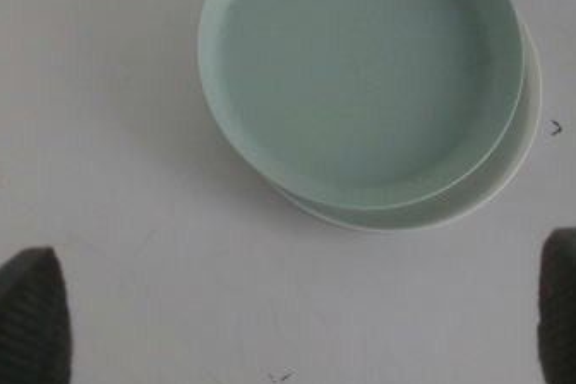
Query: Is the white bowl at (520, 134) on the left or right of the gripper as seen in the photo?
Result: Right.
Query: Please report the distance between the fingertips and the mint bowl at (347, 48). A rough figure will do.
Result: 33 cm.
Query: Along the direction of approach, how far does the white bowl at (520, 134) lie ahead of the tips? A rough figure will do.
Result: 30 cm.
